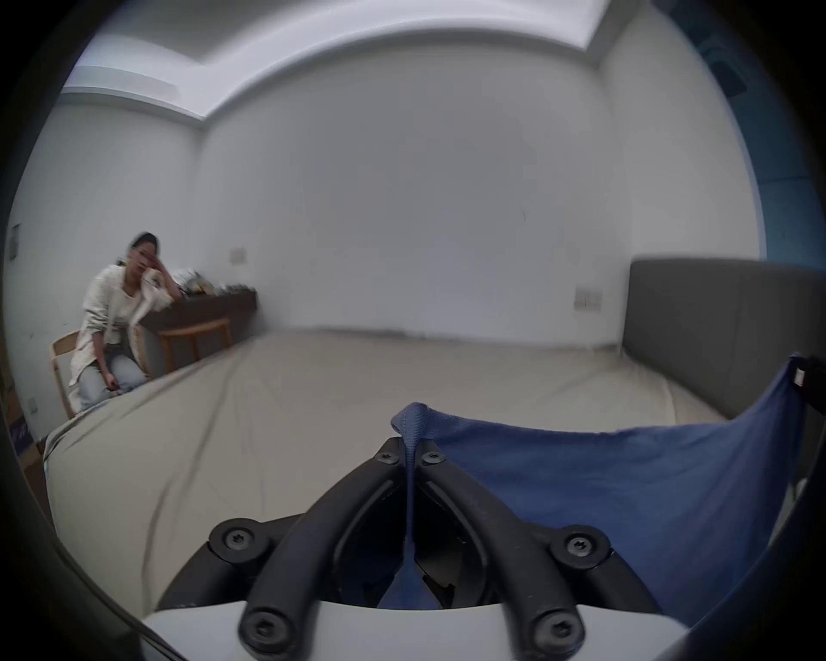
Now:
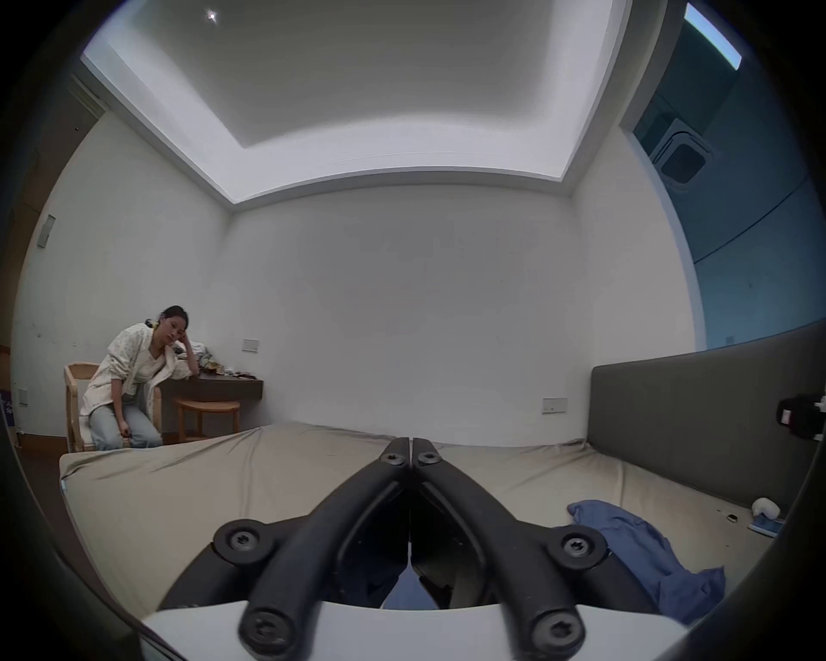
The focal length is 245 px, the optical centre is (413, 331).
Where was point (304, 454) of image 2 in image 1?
[292, 361]
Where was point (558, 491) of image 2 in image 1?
[601, 405]
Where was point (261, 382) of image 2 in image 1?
[253, 292]
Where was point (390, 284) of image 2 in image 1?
[386, 154]
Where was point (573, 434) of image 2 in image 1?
[607, 335]
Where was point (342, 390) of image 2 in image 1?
[339, 283]
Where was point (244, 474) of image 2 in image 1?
[214, 397]
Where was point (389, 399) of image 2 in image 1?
[393, 287]
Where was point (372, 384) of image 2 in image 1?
[372, 271]
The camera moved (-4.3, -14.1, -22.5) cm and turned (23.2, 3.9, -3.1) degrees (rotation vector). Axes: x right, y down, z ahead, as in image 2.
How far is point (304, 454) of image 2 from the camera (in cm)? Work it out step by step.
Same point in image 1: (292, 361)
Lens distortion: too large to triangulate
Depth ≈ 94.6 cm
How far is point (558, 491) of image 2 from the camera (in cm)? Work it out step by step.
Same point in image 1: (601, 405)
Lens distortion: too large to triangulate
Depth ≈ 68.0 cm
